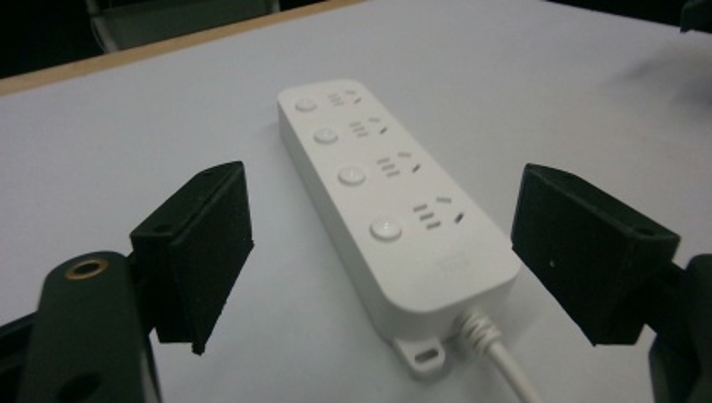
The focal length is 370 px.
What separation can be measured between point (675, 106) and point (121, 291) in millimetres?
432

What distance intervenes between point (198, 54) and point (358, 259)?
0.355 m

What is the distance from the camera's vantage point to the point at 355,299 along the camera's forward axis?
0.183 meters

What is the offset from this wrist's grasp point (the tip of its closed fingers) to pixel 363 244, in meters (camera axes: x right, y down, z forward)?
(-0.006, 0.018, 0.058)

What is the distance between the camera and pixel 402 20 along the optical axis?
501 mm

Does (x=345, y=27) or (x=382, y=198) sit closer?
(x=382, y=198)

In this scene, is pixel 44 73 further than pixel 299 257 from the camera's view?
Yes

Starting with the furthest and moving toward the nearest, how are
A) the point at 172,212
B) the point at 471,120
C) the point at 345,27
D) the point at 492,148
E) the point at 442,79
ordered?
the point at 345,27 > the point at 442,79 > the point at 471,120 > the point at 492,148 > the point at 172,212

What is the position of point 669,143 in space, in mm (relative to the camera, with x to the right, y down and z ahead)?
(245, -46, 284)

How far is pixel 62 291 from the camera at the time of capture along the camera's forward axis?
0.205 ft

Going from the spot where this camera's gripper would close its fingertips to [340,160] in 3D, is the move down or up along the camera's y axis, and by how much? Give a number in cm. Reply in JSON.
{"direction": "up", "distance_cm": 2.6}

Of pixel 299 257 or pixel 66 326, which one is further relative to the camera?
pixel 299 257

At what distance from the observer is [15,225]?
0.718ft

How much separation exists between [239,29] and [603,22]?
0.496 m

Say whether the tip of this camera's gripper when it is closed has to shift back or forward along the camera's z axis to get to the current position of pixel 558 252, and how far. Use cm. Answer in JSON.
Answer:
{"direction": "back", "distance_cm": 2.2}

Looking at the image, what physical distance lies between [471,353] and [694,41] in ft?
1.718

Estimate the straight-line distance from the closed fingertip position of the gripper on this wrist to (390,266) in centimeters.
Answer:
5.5

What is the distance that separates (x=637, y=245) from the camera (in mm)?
70

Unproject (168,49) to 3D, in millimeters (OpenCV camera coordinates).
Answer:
(-227, -185, 439)

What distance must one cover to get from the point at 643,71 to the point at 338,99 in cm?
34.0

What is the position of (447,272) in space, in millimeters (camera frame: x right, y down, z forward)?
(39, 31, 158)

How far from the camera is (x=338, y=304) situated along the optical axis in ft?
0.592

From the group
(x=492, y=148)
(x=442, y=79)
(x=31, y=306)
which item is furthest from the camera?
(x=442, y=79)

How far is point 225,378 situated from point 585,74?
41.9 centimetres

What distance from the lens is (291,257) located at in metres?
0.200

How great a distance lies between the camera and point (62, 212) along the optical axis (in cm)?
22.6

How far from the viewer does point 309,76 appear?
1.205 ft
